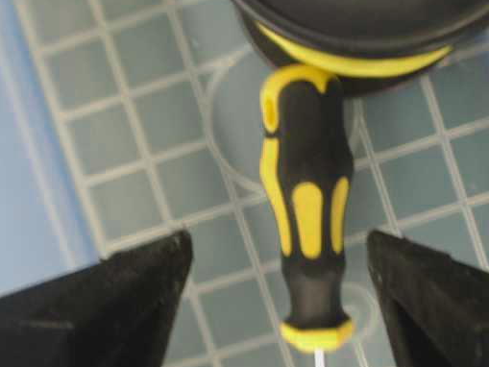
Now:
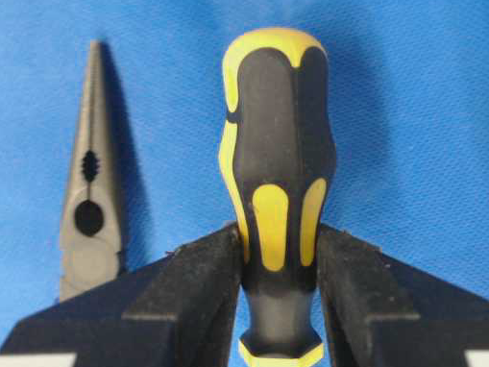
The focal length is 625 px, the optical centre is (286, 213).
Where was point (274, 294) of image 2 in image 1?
moved
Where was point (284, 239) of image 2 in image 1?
moved
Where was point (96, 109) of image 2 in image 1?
out of view
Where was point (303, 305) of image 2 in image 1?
moved
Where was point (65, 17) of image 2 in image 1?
out of view
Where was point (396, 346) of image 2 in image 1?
on the gripper
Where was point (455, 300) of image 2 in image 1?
on the gripper
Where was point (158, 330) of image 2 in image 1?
on the gripper
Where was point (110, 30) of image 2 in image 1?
out of view
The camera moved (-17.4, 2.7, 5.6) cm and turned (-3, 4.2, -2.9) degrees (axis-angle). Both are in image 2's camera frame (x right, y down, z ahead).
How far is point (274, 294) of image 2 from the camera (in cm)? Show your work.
Match in image 1: it moved, so can't triangulate
Estimated depth ~ 13.9 cm
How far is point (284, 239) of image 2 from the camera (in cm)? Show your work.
Match in image 1: it moved, so can't triangulate
Estimated depth ~ 13.4 cm
